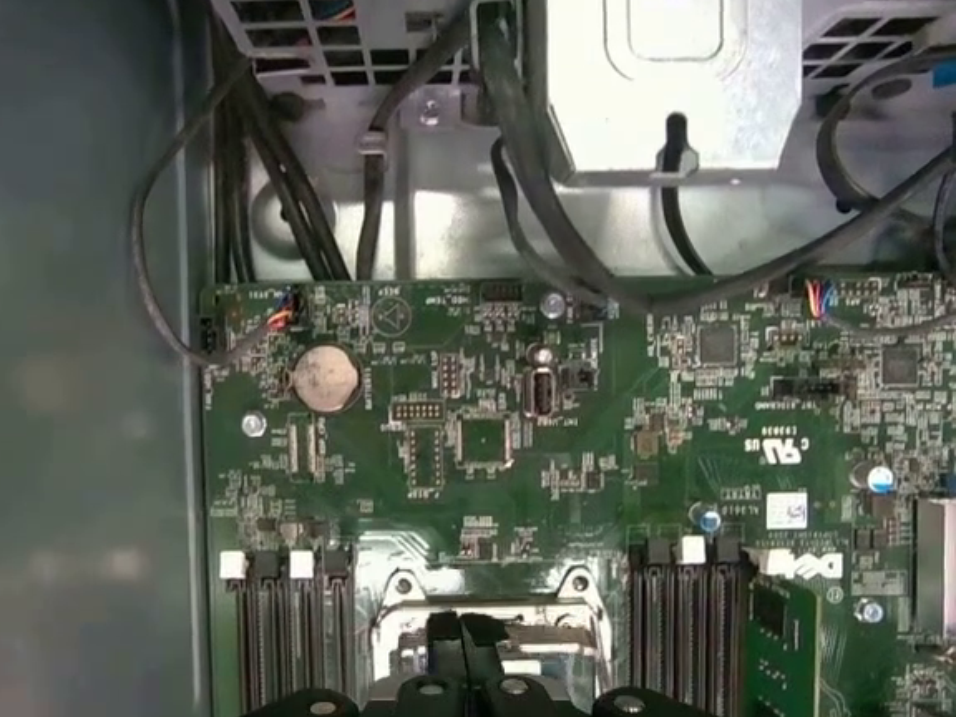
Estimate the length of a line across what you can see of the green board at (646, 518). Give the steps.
Actual span ~ 22.4 cm
Endpoints: (210, 510), (912, 523)
Span in pixels = sqrt((912 - 210)**2 + (523 - 510)**2) = 702 px
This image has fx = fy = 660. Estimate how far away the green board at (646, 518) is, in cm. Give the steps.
Depth = focal length * actual span / span in pixels = 660 * 22.4 / 702 = 21.1 cm
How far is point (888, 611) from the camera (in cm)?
20.9
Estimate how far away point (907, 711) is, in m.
0.210
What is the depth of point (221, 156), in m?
0.219
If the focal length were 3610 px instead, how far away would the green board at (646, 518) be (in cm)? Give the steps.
Depth = focal length * actual span / span in pixels = 3610 * 22.4 / 702 = 115.2 cm
